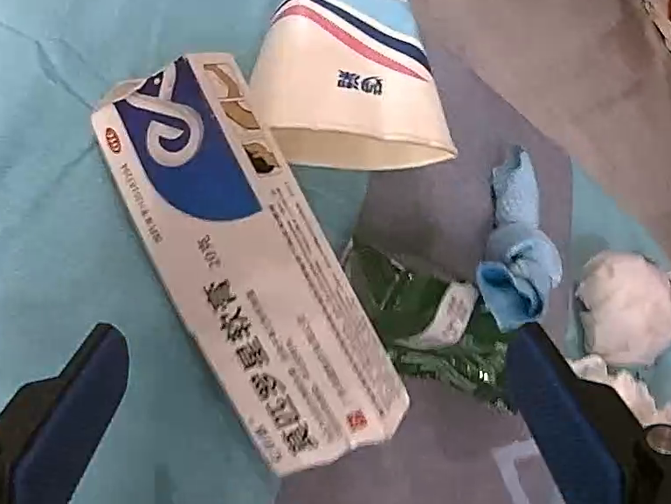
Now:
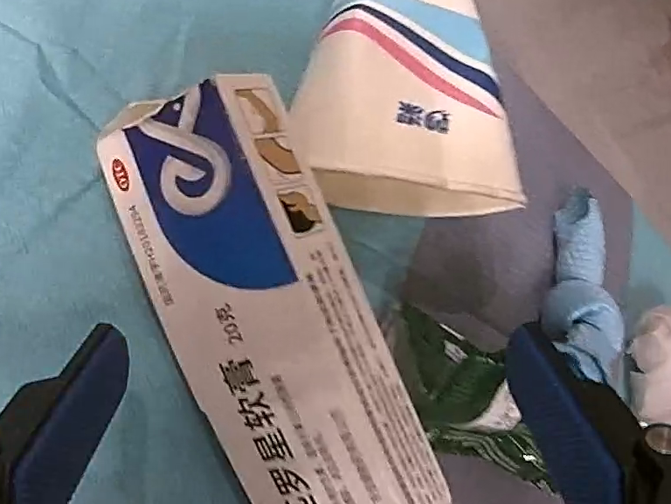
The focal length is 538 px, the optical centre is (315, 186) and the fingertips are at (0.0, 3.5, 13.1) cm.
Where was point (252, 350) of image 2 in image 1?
[229, 272]
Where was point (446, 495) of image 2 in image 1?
[403, 394]
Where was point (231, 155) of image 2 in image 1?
[203, 115]
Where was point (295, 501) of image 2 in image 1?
[275, 404]
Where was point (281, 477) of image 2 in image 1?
[261, 382]
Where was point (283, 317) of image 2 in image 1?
[253, 241]
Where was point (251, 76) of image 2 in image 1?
[216, 54]
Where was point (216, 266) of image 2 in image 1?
[196, 205]
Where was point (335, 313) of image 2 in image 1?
[295, 237]
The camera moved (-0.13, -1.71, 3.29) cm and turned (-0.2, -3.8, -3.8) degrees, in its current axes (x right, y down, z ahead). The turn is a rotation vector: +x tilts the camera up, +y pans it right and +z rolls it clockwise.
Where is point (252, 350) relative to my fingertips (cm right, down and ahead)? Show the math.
In image 1: (229, 272)
Lens distortion: small
Corrected for the turn = (229, 272) rotated by (0.2, 3.8, 3.8) degrees = (260, 265)
Parallax in y = 265 - 350 = -85 px
Pixels from centre = 265 - 186 = 79 px
Depth = (focal length · move down - pixels from centre · move ahead) / parallax = (538 · (-1.71) - 79 · 3.29) / (-85) = (-919.98 - 259.91) / (-85) = -1179.89 / (-85) = 13.9 cm
Right of the camera ≈ -1.7 cm
Down from the camera ≈ 4.4 cm
Offset = (right, down, depth) - fingertips = (-1.7, 4.4, 13.9) - (0.0, 3.5, 13.1) = (-1.7, 0.9, 0.8) cm
Would closing now pinch that exact spot? maybe
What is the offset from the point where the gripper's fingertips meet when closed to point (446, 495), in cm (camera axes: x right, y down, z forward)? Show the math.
In image 1: (403, 394)
Lens distortion: too large to triangulate
Depth ≈ 13.1 cm
Right of the camera ≈ 3.7 cm
Down from the camera ≈ 8.8 cm
Offset = (right, down, depth) - fingertips = (3.7, 8.8, 13.1) - (0.0, 3.5, 13.1) = (3.7, 5.3, 0.0) cm
Would closing now pinch that exact spot? no
